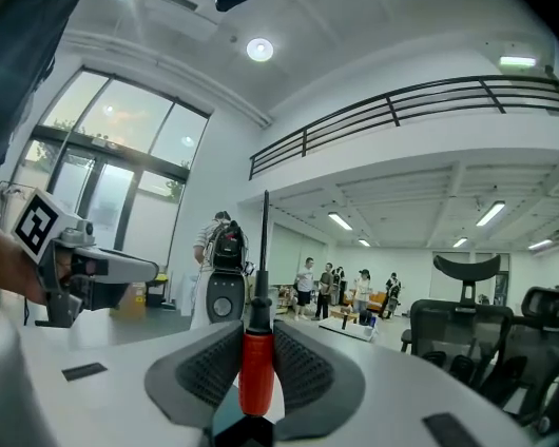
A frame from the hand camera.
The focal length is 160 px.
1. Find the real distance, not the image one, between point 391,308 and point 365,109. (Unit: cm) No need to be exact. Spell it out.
five hundred forty-one centimetres
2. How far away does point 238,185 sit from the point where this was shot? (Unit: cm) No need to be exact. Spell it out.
three hundred fifty-nine centimetres
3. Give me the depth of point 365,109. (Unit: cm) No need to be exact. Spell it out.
two hundred sixteen centimetres
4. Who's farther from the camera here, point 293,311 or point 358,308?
point 293,311
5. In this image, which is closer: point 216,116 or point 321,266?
point 216,116
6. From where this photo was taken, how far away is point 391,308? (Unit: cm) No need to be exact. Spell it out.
four hundred twenty-four centimetres
